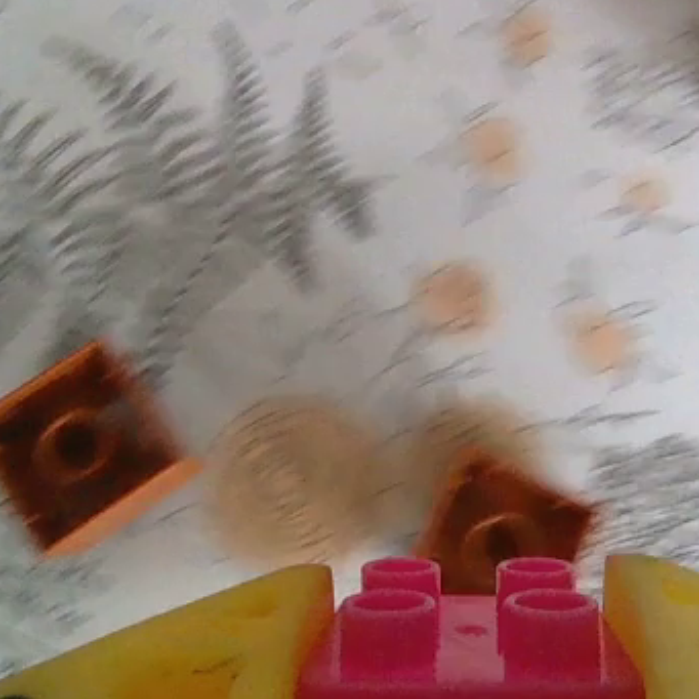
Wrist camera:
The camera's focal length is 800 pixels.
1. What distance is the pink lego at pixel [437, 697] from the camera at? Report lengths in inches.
Roughly 2.6 inches
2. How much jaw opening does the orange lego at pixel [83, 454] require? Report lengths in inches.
Roughly 1.3 inches
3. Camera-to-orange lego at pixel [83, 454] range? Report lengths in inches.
Roughly 6.2 inches
